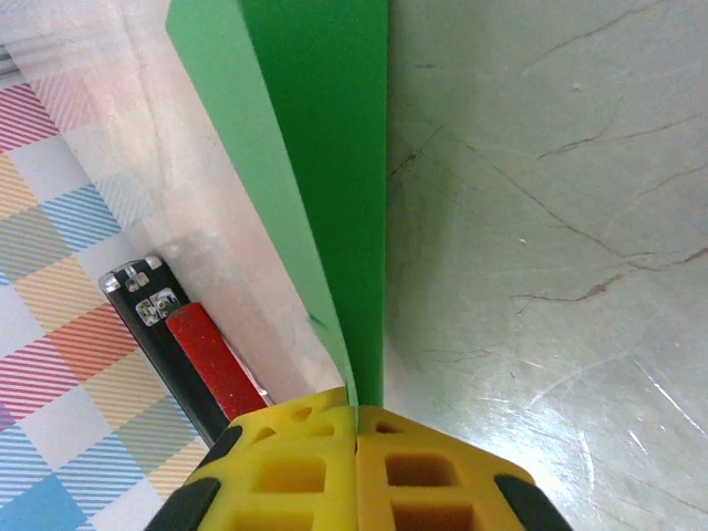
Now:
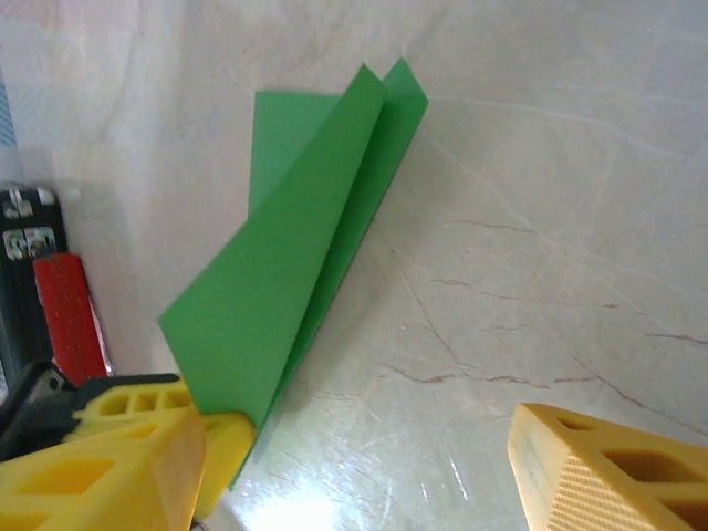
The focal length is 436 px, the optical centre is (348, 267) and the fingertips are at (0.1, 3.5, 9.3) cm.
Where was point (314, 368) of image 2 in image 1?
[437, 331]
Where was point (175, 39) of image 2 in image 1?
[166, 51]
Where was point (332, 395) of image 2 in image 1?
[469, 354]
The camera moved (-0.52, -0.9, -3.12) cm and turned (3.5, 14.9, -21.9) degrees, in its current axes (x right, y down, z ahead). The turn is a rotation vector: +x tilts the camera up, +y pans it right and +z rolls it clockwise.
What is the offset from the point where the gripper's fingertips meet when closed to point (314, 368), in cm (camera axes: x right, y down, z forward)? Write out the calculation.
In image 1: (437, 331)
Lens distortion: small
With the camera's turn undone = (437, 331) rotated by (-3.5, -14.9, 21.9) degrees = (290, 364)
Parallax in x = 290 − 314 = -24 px
Pixels from centre = 290 − 348 = -58 px
Depth = (focal length × move right − pixels from centre × move ahead) ÷ parallax = (436 × (-0.52) − (-58) × (-3.12)) ÷ (-24) = (-226.72 − 180.96) ÷ (-24) = -407.68 ÷ (-24) = 17.0 cm
Right of the camera = (x − centre x) × depth ÷ focal length = (314 − 348) × 17.0 ÷ 436 = -1.3 cm
Down from the camera = (y − centre y) × depth ÷ focal length = (368 − 267) × 17.0 ÷ 436 = 3.9 cm
From the fingertips = (right, down, depth) − fingertips = (-1.3, 3.9, 17.0) − (0.1, 3.5, 9.3) = (-1.4, 0.4, 7.7) cm
Would the fingertips close on that exact spot? no
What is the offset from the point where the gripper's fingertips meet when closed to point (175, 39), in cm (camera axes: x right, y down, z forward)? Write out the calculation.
In image 1: (166, 51)
Lens distortion: small
With the camera's turn undone = (166, 51) rotated by (-3.5, -14.9, 21.9) degrees = (131, -21)
Parallax in y = -21 − 39 = -60 px
Pixels from centre = -21 − 267 = -288 px
Depth = (focal length × move down − pixels from centre × move ahead) ÷ parallax = (436 × (-0.9) − (-288) × (-3.12)) ÷ (-60) = (-392.4 − 898.56) ÷ (-60) = -1290.96 ÷ (-60) = 21.5 cm
Right of the camera ≈ -8.7 cm
Down from the camera ≈ -11.4 cm
From the fingertips = (right, down, depth) − fingertips = (-8.7, -11.4, 21.5) − (0.1, 3.5, 9.3) = (-8.8, -14.9, 12.2) cm
Would the fingertips close on that exact spot? no
